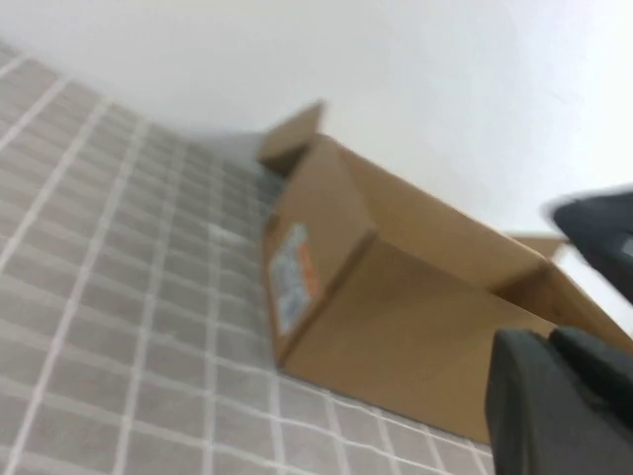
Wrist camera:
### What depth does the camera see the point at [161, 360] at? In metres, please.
approx. 0.389 metres

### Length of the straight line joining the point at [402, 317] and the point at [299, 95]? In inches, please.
approx. 16.1 inches

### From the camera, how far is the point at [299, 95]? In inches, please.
approx. 29.2 inches

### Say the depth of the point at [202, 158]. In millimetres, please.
approx. 749 millimetres

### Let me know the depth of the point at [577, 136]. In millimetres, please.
approx. 820 millimetres

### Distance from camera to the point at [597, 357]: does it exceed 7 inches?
no

